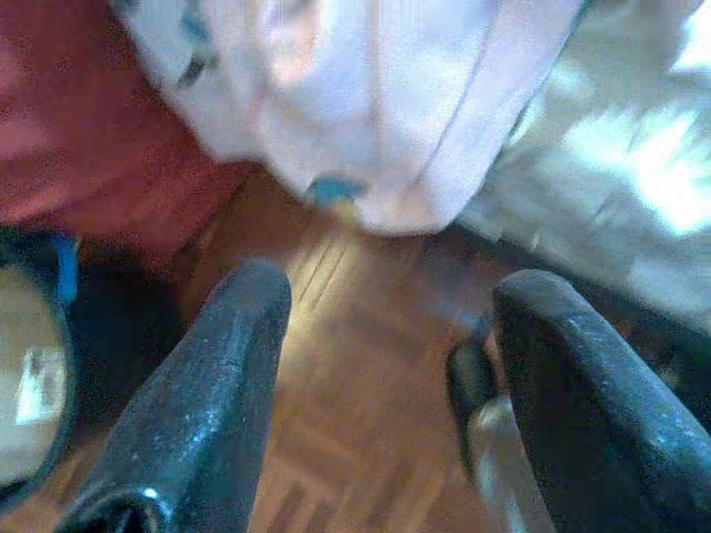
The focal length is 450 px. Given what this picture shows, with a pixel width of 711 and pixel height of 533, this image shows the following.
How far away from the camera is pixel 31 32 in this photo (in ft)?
1.105

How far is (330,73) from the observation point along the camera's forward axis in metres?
0.238

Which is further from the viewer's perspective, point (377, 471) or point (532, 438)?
point (377, 471)

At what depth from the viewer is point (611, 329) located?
0.238 feet

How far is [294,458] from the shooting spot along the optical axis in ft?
2.255

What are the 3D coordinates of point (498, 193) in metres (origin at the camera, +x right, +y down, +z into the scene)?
(0.109, -0.056, 0.348)

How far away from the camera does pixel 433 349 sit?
664mm

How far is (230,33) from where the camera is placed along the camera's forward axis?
272mm

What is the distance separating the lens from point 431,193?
1.002 ft

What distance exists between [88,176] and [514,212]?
411mm

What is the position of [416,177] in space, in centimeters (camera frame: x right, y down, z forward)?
(3.8, -5.8, 29.4)

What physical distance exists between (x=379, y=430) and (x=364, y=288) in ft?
0.705

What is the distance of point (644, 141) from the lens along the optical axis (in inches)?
9.81

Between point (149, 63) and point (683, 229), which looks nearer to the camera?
point (683, 229)

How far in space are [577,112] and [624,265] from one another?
16.6cm

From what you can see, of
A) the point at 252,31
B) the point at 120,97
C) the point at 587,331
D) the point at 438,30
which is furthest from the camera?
the point at 120,97

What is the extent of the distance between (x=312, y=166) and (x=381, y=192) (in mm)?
58

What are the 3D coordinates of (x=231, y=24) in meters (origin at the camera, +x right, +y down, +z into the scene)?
(-0.076, -0.145, 0.267)

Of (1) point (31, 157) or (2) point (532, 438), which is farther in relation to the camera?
(1) point (31, 157)

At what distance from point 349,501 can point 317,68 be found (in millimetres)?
641

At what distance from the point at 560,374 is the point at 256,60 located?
0.261m

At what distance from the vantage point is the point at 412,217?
1.173 ft

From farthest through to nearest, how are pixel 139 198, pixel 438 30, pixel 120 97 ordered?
pixel 139 198, pixel 120 97, pixel 438 30
